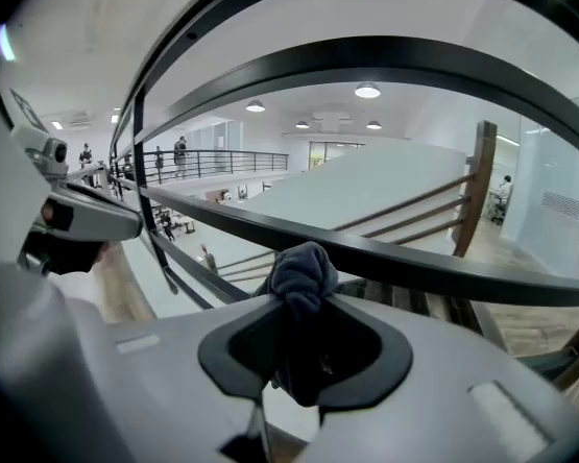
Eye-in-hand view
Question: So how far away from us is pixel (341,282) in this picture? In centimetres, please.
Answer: Estimated at 176.0 cm.

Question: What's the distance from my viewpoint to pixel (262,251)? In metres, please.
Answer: I'd estimate 2.455 m.

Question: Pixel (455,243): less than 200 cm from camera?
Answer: yes

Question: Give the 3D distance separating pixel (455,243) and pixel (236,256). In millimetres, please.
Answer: Estimated: 3170 mm.

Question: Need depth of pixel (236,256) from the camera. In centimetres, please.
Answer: It's 292.5 cm away.

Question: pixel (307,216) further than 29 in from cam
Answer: yes

